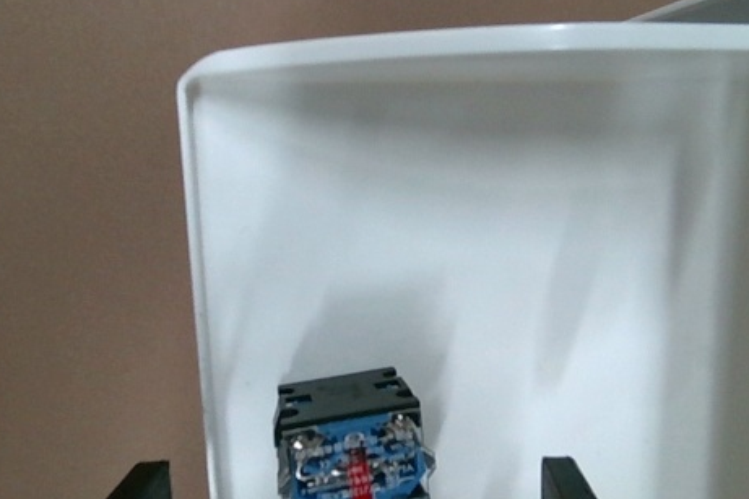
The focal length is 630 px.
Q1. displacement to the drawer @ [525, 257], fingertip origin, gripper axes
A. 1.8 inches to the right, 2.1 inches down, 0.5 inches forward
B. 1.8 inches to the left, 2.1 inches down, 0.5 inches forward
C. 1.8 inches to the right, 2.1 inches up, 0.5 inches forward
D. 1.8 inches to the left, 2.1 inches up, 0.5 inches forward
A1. C. 1.8 inches to the right, 2.1 inches up, 0.5 inches forward

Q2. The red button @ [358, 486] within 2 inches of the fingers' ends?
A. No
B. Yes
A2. B. Yes

